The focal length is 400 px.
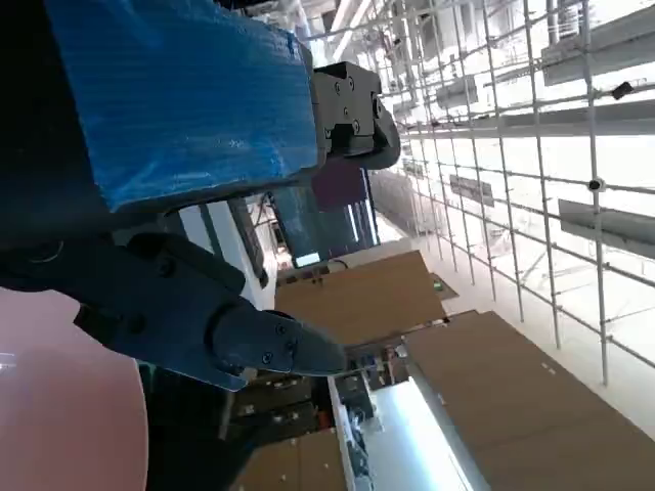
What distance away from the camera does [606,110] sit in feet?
8.165

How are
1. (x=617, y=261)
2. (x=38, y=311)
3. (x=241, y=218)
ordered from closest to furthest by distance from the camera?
(x=38, y=311) < (x=241, y=218) < (x=617, y=261)

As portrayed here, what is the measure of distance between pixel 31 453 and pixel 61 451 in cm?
1.8

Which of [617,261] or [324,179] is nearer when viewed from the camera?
[324,179]

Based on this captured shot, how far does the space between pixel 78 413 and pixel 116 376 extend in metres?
0.034

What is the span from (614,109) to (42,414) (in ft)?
10.074

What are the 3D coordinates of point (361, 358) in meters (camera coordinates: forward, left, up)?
(3.359, -0.299, -0.924)

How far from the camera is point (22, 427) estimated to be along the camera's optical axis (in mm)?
272

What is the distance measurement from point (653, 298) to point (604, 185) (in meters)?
0.779

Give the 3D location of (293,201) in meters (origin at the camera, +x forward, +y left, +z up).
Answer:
(1.238, 0.101, 0.145)

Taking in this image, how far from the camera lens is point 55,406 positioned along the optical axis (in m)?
0.285

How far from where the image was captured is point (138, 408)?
0.315m

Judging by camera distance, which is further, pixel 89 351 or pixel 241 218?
pixel 241 218

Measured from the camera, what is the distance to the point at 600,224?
276.7 cm

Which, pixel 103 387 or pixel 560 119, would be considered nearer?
pixel 103 387

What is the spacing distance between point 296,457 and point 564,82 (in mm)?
3022

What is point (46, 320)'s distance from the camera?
27.2cm

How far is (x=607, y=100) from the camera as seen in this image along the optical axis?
247.4cm

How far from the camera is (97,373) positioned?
0.991ft

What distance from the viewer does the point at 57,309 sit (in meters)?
0.273

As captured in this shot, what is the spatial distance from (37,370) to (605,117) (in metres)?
3.110

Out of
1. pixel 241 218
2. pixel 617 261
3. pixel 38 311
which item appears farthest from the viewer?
pixel 617 261

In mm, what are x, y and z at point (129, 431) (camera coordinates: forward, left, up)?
(306, 151, -141)
